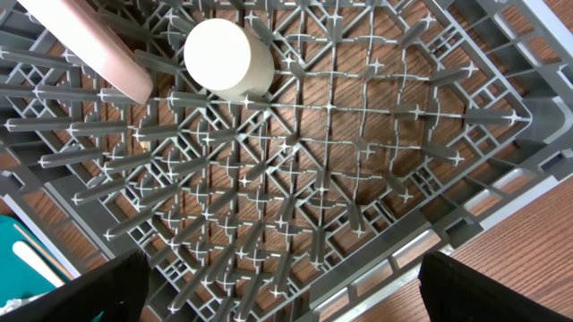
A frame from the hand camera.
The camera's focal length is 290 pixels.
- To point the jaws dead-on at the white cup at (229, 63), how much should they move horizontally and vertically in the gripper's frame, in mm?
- Left by 46 millimeters, up by 44 millimeters
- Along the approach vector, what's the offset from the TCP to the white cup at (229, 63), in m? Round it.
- 0.18 meters
